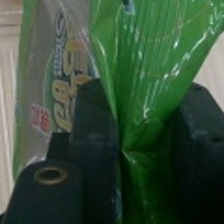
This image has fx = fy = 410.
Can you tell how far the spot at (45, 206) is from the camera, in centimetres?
approx. 6.2 centimetres

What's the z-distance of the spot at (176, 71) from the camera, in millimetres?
approx. 85 millimetres

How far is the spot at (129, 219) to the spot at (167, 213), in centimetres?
approx. 0.8 centimetres

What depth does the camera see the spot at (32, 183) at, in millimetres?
approx. 68 millimetres

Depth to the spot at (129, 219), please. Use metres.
approx. 0.085 metres

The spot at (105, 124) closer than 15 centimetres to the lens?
yes

